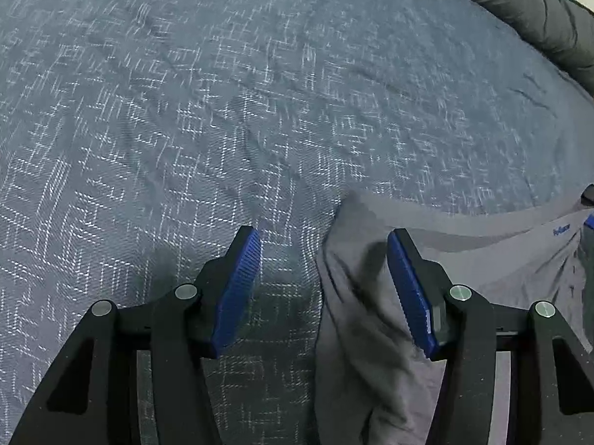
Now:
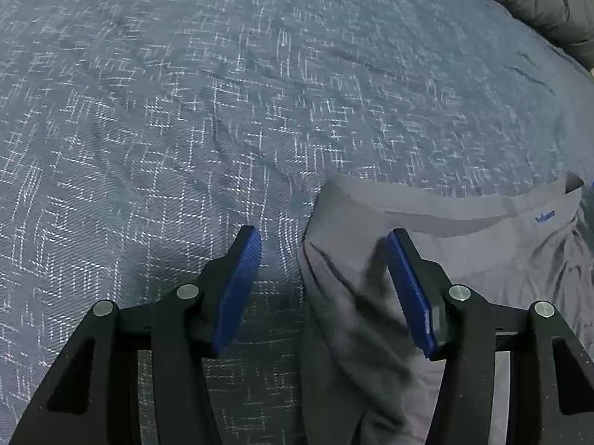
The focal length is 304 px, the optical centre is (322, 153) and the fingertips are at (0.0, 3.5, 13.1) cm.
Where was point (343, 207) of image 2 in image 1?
[360, 219]
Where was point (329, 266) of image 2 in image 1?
[346, 272]
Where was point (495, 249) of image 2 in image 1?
[496, 265]
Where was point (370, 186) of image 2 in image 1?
[385, 200]
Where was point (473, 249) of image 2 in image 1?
[475, 264]
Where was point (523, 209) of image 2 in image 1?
[522, 230]
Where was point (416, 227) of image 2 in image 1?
[425, 242]
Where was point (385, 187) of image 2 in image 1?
[399, 202]
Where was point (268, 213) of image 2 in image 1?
[293, 221]
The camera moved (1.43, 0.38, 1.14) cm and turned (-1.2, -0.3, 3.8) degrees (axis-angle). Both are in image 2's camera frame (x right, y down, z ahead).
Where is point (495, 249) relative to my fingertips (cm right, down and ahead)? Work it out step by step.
In image 1: (496, 265)
Lens distortion: too large to triangulate
Depth by eye ≈ 17.8 cm
Right of the camera ≈ 12.0 cm
Down from the camera ≈ 6.7 cm
Offset = (right, down, depth) − fingertips = (12.0, 6.7, 17.8) − (0.0, 3.5, 13.1) = (12.0, 3.2, 4.7) cm
Between the fingers? no
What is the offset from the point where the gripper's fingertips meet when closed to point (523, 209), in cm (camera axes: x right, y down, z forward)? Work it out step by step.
In image 1: (522, 230)
Lens distortion: too large to triangulate
Depth by eye ≈ 21.1 cm
Right of the camera ≈ 16.9 cm
Down from the camera ≈ 4.8 cm
Offset = (right, down, depth) − fingertips = (16.9, 4.8, 21.1) − (0.0, 3.5, 13.1) = (16.9, 1.3, 8.0) cm
Between the fingers? no
